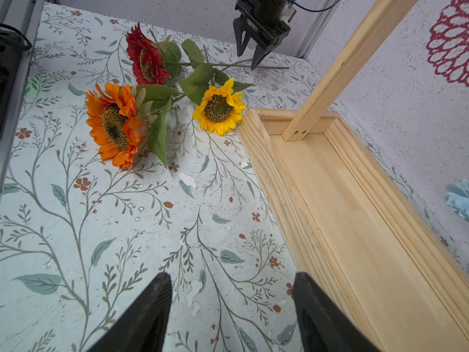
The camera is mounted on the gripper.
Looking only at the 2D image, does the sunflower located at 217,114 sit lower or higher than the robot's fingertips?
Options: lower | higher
higher
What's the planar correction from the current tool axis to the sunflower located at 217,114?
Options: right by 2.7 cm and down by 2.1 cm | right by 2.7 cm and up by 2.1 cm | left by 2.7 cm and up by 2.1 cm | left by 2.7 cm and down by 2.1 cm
left by 2.7 cm and up by 2.1 cm
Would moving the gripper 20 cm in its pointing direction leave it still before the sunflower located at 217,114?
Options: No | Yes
Yes
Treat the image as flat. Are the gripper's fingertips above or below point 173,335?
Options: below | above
above
